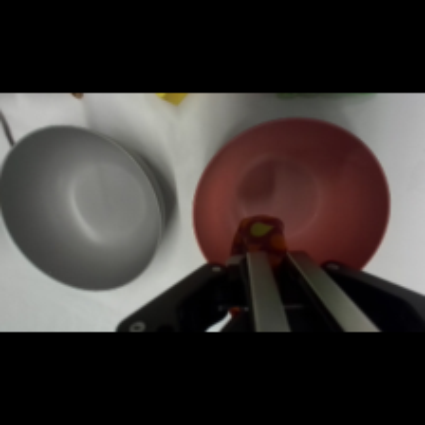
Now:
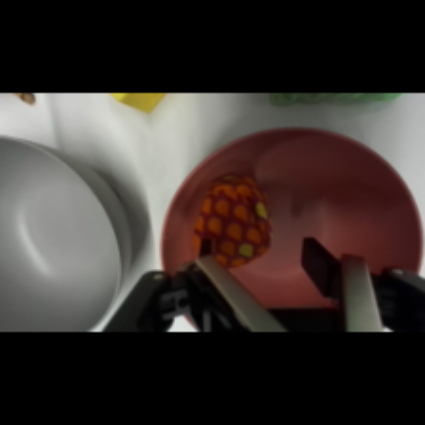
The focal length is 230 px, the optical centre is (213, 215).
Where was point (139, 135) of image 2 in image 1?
[169, 124]
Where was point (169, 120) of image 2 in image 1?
[194, 111]
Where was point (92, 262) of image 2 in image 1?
[128, 229]
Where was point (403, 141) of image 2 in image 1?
[381, 129]
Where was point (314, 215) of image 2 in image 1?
[309, 188]
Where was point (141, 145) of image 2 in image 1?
[170, 132]
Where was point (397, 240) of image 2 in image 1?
[370, 205]
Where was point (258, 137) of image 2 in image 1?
[268, 127]
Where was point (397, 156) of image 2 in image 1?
[376, 141]
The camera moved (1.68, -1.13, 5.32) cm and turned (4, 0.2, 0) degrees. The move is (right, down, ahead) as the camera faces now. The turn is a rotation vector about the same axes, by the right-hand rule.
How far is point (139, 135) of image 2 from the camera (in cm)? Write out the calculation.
In image 1: (169, 124)
Lens distortion: small
Corrected for the turn = (169, 124) rotated by (-4, -0.2, 0) degrees = (169, 142)
Parallax in x = 169 - 139 = 30 px
Pixels from centre = 169 - 213 = -44 px
Depth = (focal length × move right - pixels from centre × move ahead) / parallax = (230 × 1.68 - (-44) × 5.32) / 30 = (386.4 - (-234.08)) / 30 = 620.48 / 30 = 20.7 cm
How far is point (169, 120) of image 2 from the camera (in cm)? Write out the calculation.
In image 1: (194, 111)
Lens distortion: small
Corrected for the turn = (194, 111) rotated by (-4, -0.2, 0) degrees = (194, 130)
Parallax in x = 194 - 169 = 25 px
Pixels from centre = 194 - 213 = -19 px
Depth = (focal length × move right - pixels from centre × move ahead) / parallax = (230 × 1.68 - (-19) × 5.32) / 25 = (386.4 - (-101.08)) / 25 = 487.48 / 25 = 19.5 cm
